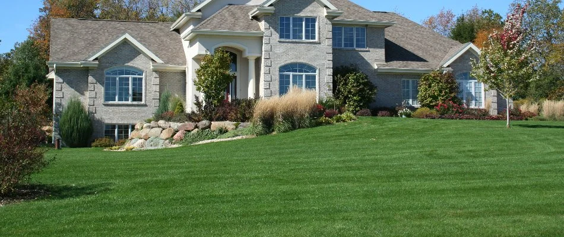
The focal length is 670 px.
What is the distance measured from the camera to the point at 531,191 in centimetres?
1261

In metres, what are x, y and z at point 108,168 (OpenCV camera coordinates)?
(-4.22, 1.22, 16.44)

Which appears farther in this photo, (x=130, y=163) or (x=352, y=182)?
(x=130, y=163)

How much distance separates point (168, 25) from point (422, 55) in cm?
1323

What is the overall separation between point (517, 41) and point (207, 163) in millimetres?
12725

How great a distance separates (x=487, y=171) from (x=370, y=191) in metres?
3.53

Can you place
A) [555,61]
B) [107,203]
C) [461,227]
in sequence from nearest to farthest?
[461,227]
[107,203]
[555,61]

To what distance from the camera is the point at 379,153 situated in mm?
17828

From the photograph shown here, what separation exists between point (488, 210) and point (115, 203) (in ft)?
21.1

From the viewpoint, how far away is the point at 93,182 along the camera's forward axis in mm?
14172

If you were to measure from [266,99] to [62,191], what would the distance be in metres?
14.2

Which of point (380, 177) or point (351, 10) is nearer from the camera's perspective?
point (380, 177)

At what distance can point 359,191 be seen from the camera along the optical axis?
1259cm

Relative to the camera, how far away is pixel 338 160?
54.2 ft

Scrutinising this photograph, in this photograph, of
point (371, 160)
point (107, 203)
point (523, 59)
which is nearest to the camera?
point (107, 203)

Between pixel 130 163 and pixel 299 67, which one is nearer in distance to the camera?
pixel 130 163

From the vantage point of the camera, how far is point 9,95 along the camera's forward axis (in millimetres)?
39469

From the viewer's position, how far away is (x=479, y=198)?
12.0 meters

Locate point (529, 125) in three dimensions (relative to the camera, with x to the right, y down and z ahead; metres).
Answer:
(9.54, 0.26, 26.00)

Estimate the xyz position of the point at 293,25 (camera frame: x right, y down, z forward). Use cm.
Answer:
(51, -409, 2947)

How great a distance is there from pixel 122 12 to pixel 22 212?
44609 mm

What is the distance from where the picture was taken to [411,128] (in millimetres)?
23500

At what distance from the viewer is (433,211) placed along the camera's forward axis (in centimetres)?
1107
